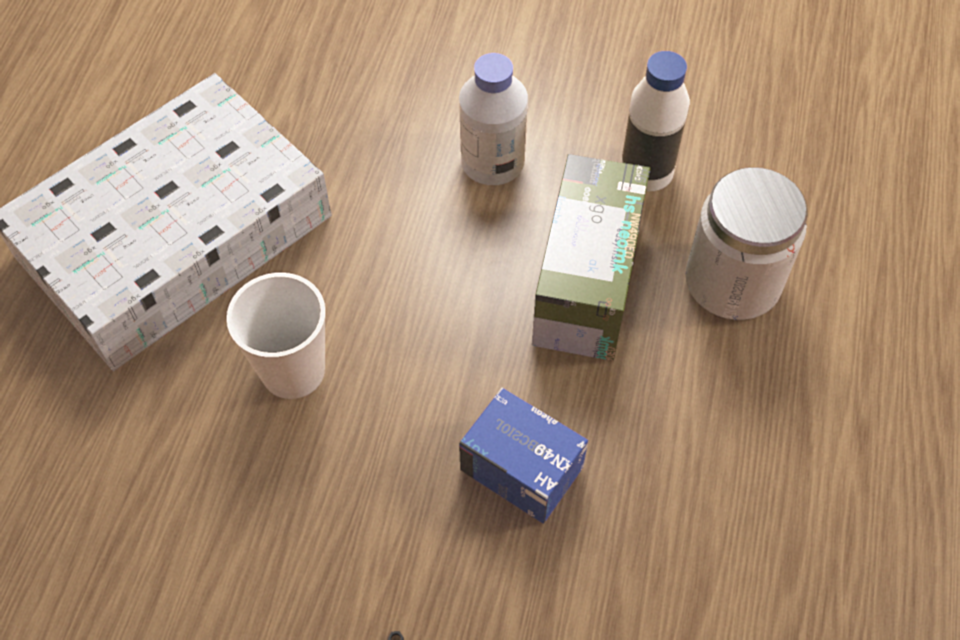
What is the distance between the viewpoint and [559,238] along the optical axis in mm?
859

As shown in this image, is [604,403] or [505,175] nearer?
[604,403]

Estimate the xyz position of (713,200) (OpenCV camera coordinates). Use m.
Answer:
(0.170, -0.087, 0.840)

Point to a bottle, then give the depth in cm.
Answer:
(657, 118), 89.7 cm

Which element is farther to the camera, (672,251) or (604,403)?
(672,251)

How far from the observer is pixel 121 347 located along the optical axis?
875mm

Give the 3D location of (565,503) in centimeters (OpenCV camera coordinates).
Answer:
(6.2, 13.2, 83.2)

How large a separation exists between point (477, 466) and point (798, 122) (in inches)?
17.36

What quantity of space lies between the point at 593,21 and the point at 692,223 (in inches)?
9.50

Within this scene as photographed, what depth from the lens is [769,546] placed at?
815 millimetres

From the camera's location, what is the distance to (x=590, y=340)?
87.2 cm

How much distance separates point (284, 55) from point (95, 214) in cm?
25.7

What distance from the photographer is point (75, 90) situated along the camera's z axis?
3.395 ft

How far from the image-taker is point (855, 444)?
0.854m

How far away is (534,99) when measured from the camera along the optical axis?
1.027 meters

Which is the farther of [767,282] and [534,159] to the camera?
[534,159]

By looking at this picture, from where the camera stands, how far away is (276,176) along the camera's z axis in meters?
0.911

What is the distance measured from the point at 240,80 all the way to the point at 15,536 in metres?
0.445

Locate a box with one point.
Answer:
(522, 454)
